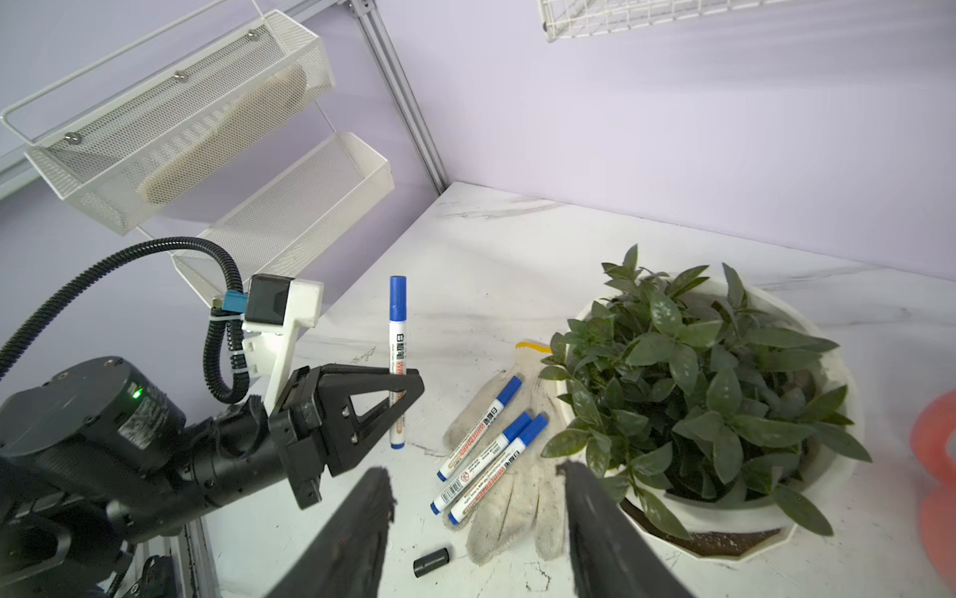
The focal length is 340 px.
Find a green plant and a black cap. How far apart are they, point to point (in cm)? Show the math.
Green plant: pixel (695, 397), depth ≈ 18.0 cm
Black cap: pixel (436, 559), depth ≈ 32.8 cm
Offset across the image ≈ 24.8 cm
Depth offset = 32.8 - 18.0 = 14.8 cm
Straight-line distance = √(offset across the image² + depth offset²) = √(24.8² + 14.8²) = 28.9 cm
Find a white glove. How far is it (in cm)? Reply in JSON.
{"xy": [523, 501], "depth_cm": 33.8}
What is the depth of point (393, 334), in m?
0.272
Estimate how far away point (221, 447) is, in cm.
22.6
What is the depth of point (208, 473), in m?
0.220
